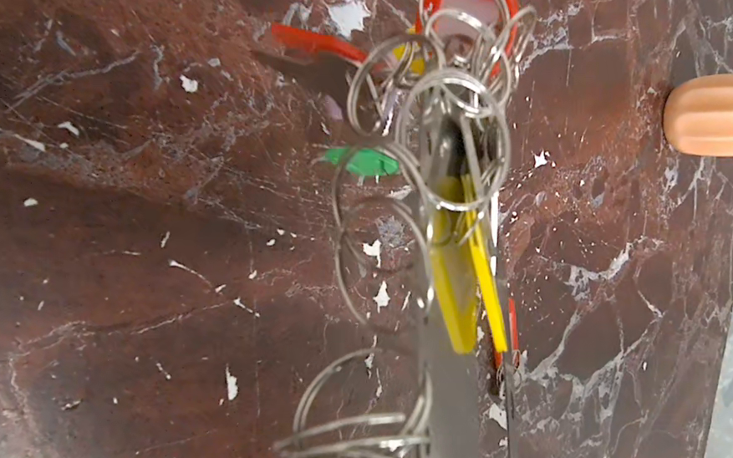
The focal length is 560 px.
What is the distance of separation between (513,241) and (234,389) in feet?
0.614

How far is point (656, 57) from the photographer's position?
0.422 m

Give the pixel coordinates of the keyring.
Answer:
(452, 429)

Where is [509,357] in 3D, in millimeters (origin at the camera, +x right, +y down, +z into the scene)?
(89, 74, 332)

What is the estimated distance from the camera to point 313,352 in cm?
26.4

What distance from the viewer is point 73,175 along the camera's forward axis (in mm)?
203

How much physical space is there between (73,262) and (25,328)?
0.079 feet

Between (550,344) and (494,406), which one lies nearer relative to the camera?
(494,406)

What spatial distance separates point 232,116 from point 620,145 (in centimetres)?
29.8

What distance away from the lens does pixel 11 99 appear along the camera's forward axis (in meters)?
0.192

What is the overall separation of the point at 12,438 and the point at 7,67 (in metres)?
0.111

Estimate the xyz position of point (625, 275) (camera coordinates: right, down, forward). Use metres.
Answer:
(0.212, 0.036, 0.432)

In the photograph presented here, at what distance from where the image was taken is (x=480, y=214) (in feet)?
0.380

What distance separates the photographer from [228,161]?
233mm

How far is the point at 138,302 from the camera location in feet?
0.715

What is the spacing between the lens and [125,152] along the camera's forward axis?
211mm

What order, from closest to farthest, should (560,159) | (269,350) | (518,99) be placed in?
(269,350) → (518,99) → (560,159)

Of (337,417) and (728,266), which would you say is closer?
(337,417)
